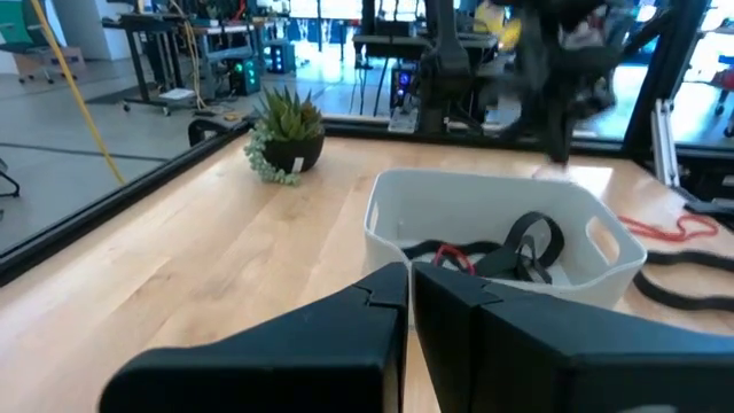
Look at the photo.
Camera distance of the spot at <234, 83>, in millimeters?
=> Roughly 4388 mm.
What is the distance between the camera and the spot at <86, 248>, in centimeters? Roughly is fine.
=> Roughly 38 cm.
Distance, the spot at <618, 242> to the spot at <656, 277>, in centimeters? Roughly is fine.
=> Roughly 13 cm.
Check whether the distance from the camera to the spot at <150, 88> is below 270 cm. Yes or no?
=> No.
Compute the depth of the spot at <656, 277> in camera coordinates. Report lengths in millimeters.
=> Roughly 361 mm.
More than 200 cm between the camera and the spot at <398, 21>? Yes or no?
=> No.
